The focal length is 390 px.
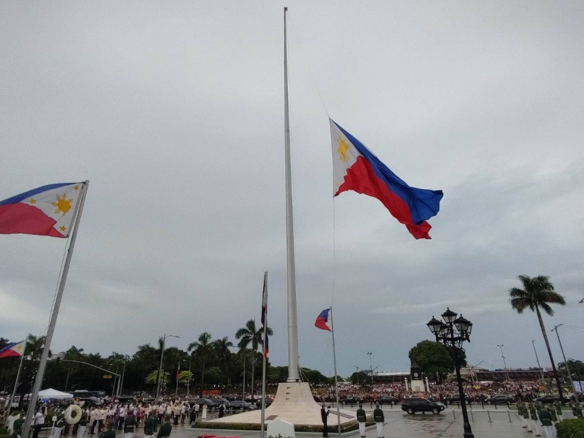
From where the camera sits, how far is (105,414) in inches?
988

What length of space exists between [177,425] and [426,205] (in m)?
26.8

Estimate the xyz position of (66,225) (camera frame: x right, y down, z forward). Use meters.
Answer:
(-4.92, 0.14, 8.51)

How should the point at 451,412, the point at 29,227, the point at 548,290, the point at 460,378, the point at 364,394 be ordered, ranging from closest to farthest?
the point at 29,227, the point at 460,378, the point at 451,412, the point at 548,290, the point at 364,394

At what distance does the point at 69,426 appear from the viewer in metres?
24.8

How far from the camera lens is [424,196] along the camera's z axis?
1180 cm

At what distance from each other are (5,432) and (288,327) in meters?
15.5

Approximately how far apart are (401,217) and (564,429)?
12.0 metres

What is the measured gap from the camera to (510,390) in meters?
65.8

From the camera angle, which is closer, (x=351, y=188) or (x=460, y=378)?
(x=460, y=378)

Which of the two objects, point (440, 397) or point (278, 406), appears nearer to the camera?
point (278, 406)

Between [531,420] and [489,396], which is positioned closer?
[531,420]

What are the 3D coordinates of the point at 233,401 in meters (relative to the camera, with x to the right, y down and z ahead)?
(-6.91, 21.75, 46.00)

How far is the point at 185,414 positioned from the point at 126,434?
1910cm

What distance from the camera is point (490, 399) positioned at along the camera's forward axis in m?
46.7

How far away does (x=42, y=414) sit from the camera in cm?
2309

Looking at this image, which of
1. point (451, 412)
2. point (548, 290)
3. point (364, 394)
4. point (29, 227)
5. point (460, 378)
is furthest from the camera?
point (364, 394)

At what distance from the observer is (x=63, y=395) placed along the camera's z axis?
138 ft

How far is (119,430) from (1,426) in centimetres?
724

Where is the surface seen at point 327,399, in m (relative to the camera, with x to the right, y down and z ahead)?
(4.48, 22.43, 47.99)

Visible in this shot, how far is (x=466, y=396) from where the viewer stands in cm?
5075

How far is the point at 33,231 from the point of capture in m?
8.11

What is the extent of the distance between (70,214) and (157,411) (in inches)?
895
